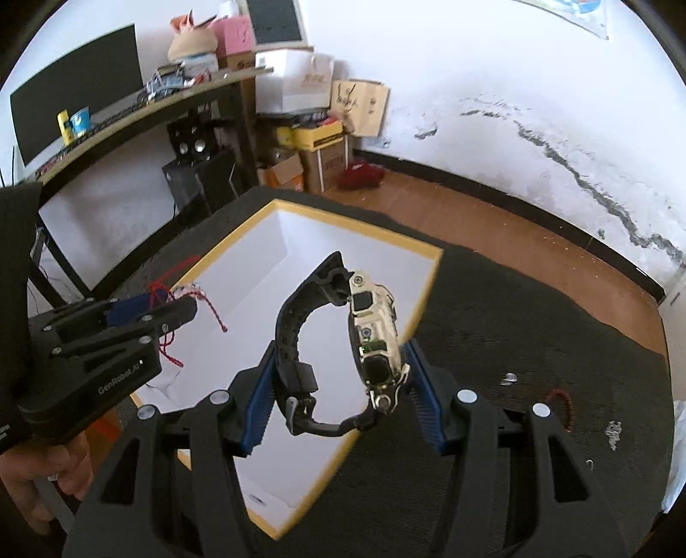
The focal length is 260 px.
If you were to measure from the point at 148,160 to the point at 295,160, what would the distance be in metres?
0.75

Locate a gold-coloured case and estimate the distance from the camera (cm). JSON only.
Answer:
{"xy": [373, 339], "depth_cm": 8.5}

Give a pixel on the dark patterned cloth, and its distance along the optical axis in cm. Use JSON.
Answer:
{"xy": [536, 309], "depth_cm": 33.8}

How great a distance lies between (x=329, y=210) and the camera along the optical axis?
0.53m

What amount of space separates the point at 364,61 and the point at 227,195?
1114mm

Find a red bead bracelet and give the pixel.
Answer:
(564, 406)

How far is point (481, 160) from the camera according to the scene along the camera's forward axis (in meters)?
1.21

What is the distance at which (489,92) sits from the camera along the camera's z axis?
0.92 meters

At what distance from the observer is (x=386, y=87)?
1.17 m

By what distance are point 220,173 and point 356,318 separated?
3.626ft

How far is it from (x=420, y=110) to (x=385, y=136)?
0.991 feet

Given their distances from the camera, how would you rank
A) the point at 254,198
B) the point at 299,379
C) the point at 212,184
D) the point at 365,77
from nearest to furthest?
the point at 299,379
the point at 254,198
the point at 212,184
the point at 365,77

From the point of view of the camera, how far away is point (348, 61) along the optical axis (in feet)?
3.86

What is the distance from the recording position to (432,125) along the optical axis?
48.78 inches

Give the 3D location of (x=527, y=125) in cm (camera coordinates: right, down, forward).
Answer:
(93.0, -79.5, 91.5)

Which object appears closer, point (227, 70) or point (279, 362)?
point (279, 362)

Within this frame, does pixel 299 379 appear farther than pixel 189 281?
No

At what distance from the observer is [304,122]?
3.491ft

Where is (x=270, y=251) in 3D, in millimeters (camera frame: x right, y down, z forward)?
(-112, -45, 386)

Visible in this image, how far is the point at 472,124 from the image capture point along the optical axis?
110.1 cm
